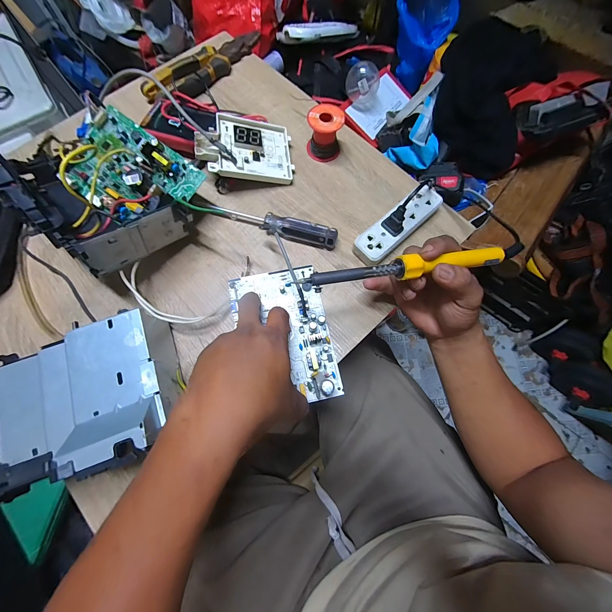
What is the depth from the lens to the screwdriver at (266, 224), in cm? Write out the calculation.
Opposite edges: (206, 206), (337, 239)
Physical span across the line of sight ≈ 19.2 cm
Span in the image = √((337 - 206)² + (239 - 206)²) = 135 px
Focal length ≈ 270 px
Depth = focal length × physical span / span in the image = 270 × 19.2 / 135 = 38.4 cm
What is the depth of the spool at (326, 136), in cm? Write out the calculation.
Opposite edges: (325, 103), (325, 162)
Physical span across the line of sight ≈ 9.0 cm
Span in the image = 162 - 103 = 59 px
Depth = focal length × physical span / span in the image = 270 × 9.0 / 59 = 41.2 cm
